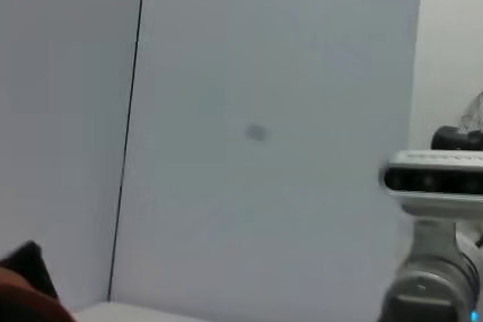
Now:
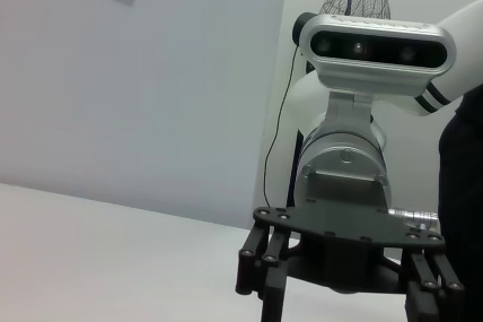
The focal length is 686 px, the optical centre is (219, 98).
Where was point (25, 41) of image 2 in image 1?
[171, 176]
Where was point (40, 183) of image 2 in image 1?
[187, 308]
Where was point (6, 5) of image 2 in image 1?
[155, 145]
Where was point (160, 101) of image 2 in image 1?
[294, 227]
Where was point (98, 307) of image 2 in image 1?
out of view
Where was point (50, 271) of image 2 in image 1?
out of view
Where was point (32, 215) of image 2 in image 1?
out of view
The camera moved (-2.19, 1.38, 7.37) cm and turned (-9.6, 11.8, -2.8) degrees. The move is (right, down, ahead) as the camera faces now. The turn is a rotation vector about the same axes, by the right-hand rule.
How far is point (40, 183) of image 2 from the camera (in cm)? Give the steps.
Same point in image 1: (187, 308)
Lens distortion: small
Corrected for the turn = (187, 308) rotated by (9.6, -11.8, 2.8) degrees = (38, 186)
Disparity in y = 186 - 183 = 3 px, too small to triangulate
Depth ≈ 89.3 cm
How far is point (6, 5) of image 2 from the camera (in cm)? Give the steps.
Same point in image 1: (155, 145)
Lens distortion: small
Corrected for the turn = (155, 145) rotated by (9.6, -11.8, 2.8) degrees = (7, 22)
Disparity in y = 22 - 5 = 17 px
Pixels from centre = 22 - 98 = -76 px
Depth = (focal length · move down - pixels from centre · move ahead) / disparity = (686 · 1.38 - (-76) · 7.37) / 17 = (946.68 - (-560.12)) / 17 = 1506.8 / 17 = 88.6 cm
